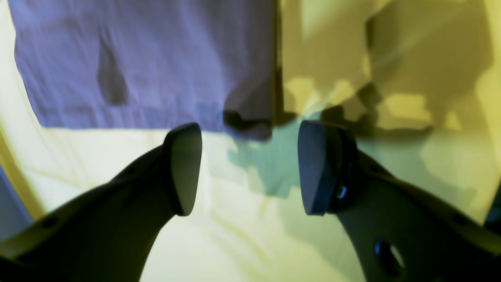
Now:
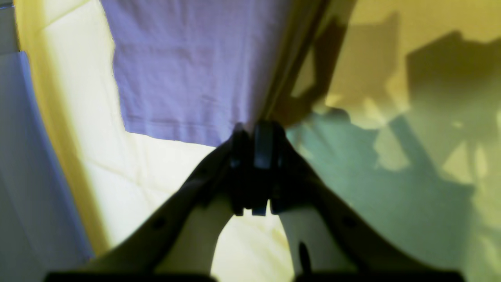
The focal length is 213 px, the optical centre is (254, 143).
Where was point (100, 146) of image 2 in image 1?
[29, 150]
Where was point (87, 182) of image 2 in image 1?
[28, 192]
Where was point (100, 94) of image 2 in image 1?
[12, 92]
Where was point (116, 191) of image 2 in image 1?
[58, 196]
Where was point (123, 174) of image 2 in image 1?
[60, 177]
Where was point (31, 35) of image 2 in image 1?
out of view
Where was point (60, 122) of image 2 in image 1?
out of view
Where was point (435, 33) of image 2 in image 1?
out of view
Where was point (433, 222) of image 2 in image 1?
hidden
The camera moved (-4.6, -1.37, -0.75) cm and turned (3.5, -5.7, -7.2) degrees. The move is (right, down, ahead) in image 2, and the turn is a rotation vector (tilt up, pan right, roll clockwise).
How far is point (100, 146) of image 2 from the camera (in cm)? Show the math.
Match in image 1: (29, 150)
Lens distortion: too large to triangulate
Estimated depth ~ 33.4 cm
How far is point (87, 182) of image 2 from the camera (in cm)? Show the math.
Match in image 1: (28, 192)
Lens distortion: too large to triangulate
Estimated depth ~ 40.3 cm
